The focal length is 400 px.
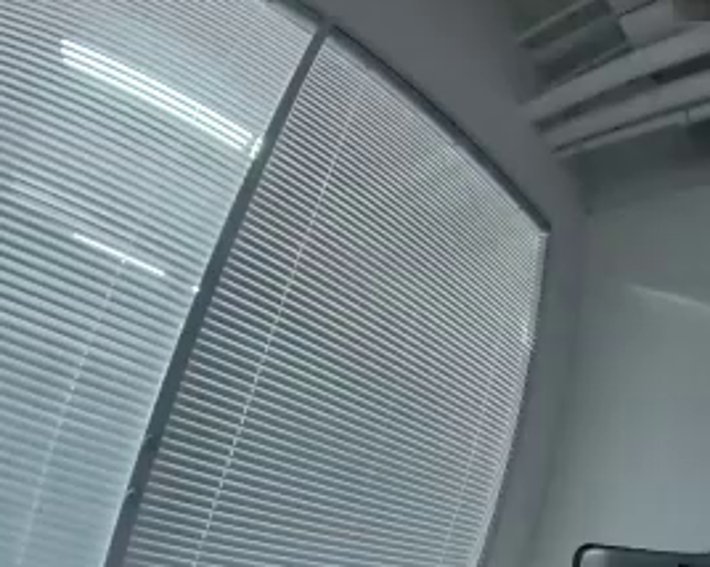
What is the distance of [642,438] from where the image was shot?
1.330m

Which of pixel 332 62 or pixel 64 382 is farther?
pixel 332 62

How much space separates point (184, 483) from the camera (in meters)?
0.680

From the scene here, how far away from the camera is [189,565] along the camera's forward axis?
633mm

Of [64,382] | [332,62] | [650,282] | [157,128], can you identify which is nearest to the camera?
[64,382]

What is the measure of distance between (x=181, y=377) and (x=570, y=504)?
1518 mm

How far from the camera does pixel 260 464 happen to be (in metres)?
0.790

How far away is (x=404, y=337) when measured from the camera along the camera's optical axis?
3.691ft

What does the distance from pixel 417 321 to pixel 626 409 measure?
3.332ft

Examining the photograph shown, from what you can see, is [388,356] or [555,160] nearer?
[388,356]

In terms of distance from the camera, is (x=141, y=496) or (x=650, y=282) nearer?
(x=141, y=496)

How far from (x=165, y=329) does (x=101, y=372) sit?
152 mm

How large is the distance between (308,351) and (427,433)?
0.465 meters

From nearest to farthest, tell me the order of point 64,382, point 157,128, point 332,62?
point 64,382, point 157,128, point 332,62

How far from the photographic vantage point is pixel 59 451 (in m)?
0.558

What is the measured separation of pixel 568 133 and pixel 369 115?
111.0 centimetres

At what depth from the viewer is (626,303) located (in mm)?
1686

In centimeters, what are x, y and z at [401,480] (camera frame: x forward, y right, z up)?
(102.0, 14.4, -53.8)

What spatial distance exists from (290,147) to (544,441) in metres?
1.407

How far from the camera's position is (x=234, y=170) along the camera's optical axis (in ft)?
3.016

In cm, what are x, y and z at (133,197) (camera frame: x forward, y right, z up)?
(76.7, -44.5, 19.8)

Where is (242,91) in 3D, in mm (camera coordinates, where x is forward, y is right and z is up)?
(985, -265, 495)

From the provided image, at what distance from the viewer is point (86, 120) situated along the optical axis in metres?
0.744
